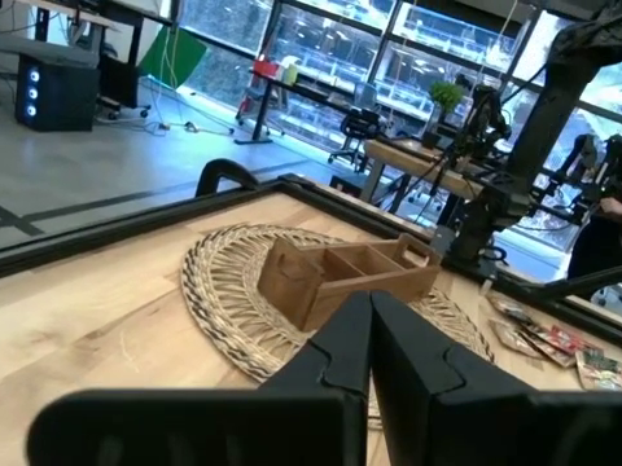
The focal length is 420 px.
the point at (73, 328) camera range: 33 centimeters
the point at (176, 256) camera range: 47 centimeters
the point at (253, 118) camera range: 472 centimeters
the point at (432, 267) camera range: 54 centimeters
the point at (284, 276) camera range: 43 centimeters
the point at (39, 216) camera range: 203 centimeters
